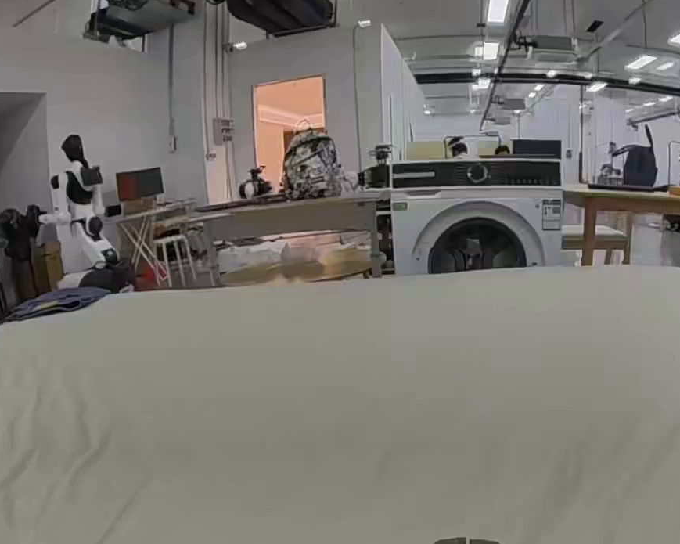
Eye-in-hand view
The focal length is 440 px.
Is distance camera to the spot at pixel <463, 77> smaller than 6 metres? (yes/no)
No

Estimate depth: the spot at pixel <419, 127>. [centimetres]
844.7 centimetres

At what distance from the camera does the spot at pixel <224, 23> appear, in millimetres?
6258 millimetres

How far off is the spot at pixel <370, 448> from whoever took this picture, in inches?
15.3 inches

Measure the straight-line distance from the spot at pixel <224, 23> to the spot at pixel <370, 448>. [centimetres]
736.0 centimetres

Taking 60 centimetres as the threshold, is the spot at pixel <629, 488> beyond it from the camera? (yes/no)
No

